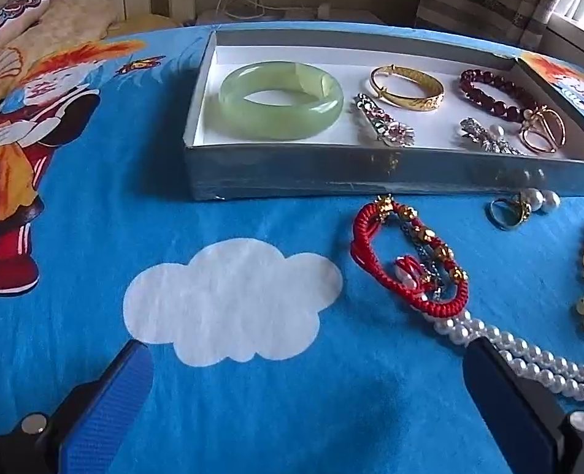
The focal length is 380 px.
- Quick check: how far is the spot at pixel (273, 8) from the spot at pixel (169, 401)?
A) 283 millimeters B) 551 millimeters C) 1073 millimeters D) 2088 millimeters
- C
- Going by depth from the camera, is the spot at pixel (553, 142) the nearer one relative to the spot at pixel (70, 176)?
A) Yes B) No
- B
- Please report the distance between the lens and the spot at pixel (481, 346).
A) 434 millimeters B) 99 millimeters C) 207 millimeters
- B
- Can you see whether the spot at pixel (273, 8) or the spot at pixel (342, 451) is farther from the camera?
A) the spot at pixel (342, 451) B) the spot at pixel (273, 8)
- B
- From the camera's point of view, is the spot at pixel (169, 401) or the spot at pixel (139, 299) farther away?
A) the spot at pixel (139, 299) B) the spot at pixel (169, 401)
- A
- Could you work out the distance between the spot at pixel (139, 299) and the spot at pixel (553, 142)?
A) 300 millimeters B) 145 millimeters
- A
